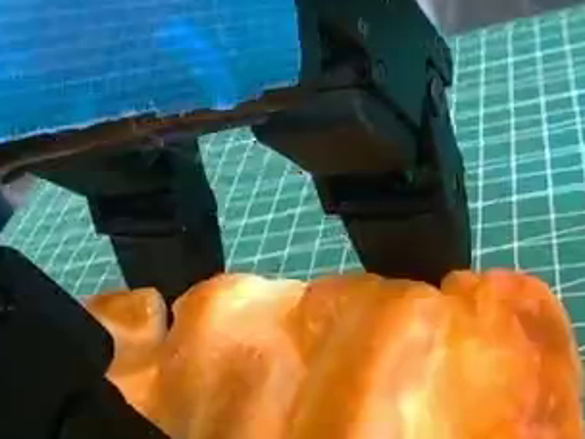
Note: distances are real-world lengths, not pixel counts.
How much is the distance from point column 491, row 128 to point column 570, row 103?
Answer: 2.5 cm
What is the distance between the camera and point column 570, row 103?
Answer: 23.6 cm
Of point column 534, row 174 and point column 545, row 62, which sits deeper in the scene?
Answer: point column 545, row 62
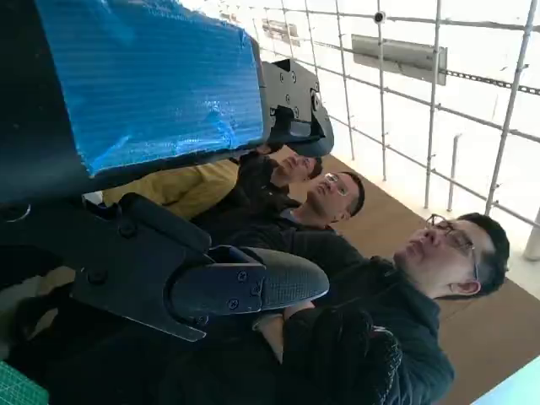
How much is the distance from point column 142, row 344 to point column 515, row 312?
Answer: 158.5 cm
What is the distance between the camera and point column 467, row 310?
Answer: 151.9 cm
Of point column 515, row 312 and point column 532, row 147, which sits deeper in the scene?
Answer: point column 532, row 147
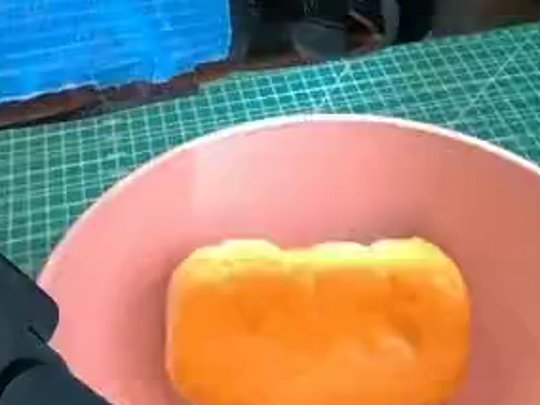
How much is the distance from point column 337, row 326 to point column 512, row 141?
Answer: 20.6 cm
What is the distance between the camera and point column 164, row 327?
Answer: 27.5 cm
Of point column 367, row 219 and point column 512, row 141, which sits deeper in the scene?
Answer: point column 512, row 141
